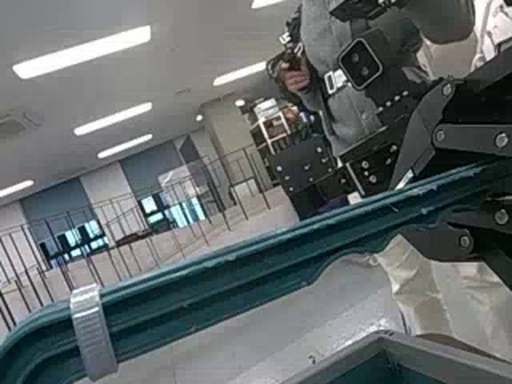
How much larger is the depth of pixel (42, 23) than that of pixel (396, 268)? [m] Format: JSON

{"result_m": 1.2}

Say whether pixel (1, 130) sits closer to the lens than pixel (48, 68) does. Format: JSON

{"result": false}

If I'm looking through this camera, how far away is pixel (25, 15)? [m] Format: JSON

{"result_m": 2.3}

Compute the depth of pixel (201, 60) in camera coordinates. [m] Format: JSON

{"result_m": 4.5}

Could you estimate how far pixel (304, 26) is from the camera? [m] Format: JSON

{"result_m": 1.1}

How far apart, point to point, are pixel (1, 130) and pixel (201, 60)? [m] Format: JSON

{"result_m": 2.5}

